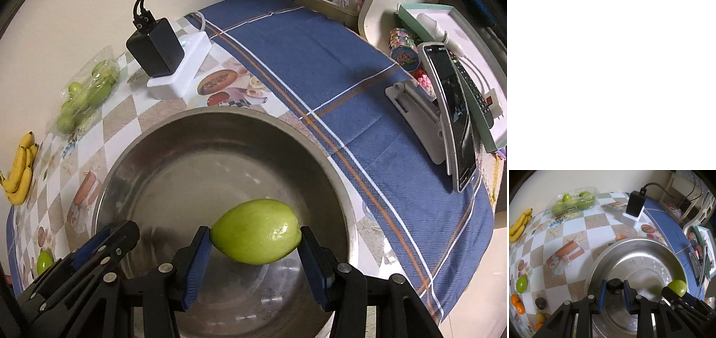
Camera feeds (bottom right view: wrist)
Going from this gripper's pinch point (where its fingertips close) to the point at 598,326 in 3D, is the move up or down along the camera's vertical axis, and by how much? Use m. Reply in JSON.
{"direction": "down", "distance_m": 0.066}

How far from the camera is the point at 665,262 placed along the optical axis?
168mm

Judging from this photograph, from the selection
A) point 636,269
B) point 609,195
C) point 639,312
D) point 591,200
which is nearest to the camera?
point 639,312

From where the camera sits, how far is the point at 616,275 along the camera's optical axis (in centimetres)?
15.2

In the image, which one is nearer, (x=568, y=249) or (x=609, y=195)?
(x=568, y=249)

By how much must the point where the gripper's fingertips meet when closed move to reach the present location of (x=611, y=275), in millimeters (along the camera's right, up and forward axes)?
(-5, 7, 20)

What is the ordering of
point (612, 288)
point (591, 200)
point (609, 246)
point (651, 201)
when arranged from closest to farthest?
1. point (612, 288)
2. point (609, 246)
3. point (591, 200)
4. point (651, 201)

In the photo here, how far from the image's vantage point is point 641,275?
0.158m

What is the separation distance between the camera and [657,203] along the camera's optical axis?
1.058ft

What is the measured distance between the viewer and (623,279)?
0.494 feet

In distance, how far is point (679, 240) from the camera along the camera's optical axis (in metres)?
0.223

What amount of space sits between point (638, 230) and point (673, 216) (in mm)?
346

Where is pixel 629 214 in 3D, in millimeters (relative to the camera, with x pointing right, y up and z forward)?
(42, 124, 182)

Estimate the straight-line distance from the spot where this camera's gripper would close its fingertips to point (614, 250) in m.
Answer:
0.056

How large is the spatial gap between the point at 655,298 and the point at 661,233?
19.6 centimetres

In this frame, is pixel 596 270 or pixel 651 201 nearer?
pixel 596 270

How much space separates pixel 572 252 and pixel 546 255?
80 mm

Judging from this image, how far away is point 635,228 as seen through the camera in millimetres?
206

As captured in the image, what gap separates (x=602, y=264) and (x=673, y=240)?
0.252 m

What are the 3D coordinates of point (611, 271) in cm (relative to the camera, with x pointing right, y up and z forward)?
(-0.4, -2.0, 15.3)

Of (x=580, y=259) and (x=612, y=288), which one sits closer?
(x=612, y=288)

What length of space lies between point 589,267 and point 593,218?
0.468 feet

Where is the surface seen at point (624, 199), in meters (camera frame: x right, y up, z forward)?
(0.047, 0.263, 0.266)

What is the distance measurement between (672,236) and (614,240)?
0.722 feet

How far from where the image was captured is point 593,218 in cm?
20.1

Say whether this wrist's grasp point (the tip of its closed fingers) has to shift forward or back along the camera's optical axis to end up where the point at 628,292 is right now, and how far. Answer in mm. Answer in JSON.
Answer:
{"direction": "back", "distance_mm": 45}

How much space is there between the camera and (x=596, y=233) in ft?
0.600
